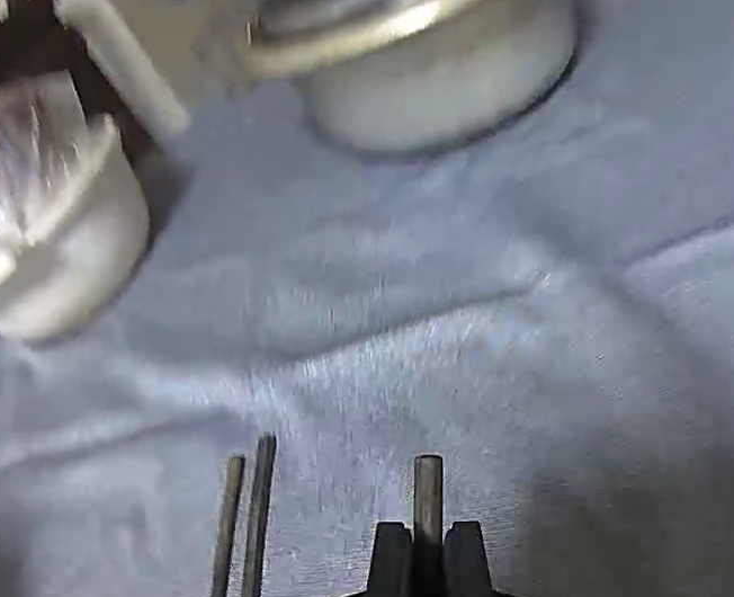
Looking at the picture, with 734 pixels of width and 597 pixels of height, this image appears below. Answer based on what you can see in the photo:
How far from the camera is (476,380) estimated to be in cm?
26.6

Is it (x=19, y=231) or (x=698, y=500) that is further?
(x=19, y=231)

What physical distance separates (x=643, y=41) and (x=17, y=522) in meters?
0.47

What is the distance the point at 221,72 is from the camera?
1.94 metres

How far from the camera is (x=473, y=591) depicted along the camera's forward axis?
0.10 metres

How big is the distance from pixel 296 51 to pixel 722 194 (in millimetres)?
223

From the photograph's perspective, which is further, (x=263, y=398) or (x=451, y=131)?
(x=451, y=131)

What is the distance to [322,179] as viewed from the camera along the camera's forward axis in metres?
0.43

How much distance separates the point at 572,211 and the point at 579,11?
0.733 ft

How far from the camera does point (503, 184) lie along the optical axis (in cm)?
34.4

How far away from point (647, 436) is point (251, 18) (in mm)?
343

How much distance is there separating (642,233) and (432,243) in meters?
0.10

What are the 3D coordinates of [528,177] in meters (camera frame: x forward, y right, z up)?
(0.339, 0.080, 0.062)

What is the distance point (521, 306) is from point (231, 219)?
0.782ft

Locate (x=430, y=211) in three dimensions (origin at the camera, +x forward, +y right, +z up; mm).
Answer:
(355, 32, 45)

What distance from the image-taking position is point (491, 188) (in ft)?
1.13

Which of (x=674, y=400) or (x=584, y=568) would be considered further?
(x=674, y=400)

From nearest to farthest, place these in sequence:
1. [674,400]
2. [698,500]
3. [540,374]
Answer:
[698,500] → [674,400] → [540,374]

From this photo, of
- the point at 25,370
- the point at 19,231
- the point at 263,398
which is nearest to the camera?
the point at 263,398

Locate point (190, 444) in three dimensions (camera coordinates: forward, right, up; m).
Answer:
(0.318, -0.085, -0.068)

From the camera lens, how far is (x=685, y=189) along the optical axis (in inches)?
11.17

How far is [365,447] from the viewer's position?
268mm

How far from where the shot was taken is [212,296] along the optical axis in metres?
0.40
